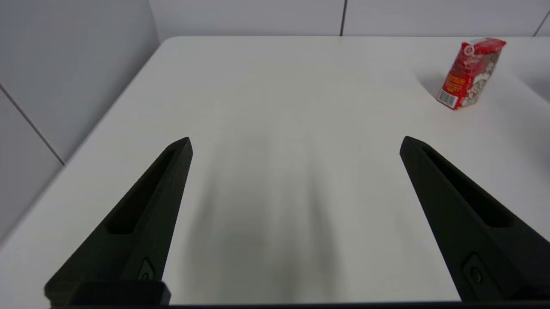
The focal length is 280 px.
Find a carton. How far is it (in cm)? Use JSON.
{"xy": [470, 73], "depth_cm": 35.8}
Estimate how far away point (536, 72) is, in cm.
46.6
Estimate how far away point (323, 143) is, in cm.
34.2
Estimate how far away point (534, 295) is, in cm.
6.2
